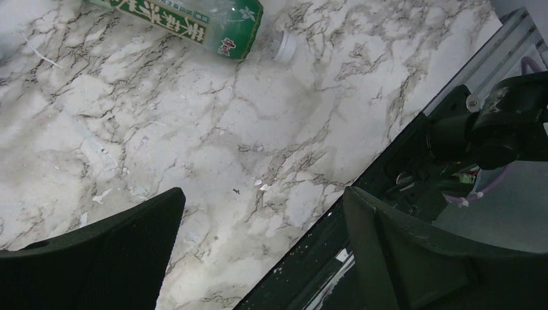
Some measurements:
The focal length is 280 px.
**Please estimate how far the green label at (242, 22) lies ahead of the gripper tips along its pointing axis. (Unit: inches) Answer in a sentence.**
That'd be 6.8 inches.

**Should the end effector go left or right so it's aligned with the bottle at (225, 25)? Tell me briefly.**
Left, as far as I can tell.

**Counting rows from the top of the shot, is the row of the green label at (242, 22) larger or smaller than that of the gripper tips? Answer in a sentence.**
The row number is smaller for the green label at (242, 22).

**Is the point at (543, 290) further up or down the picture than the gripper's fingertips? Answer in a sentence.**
In the picture, the point at (543, 290) appears further down.

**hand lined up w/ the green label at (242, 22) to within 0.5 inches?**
No

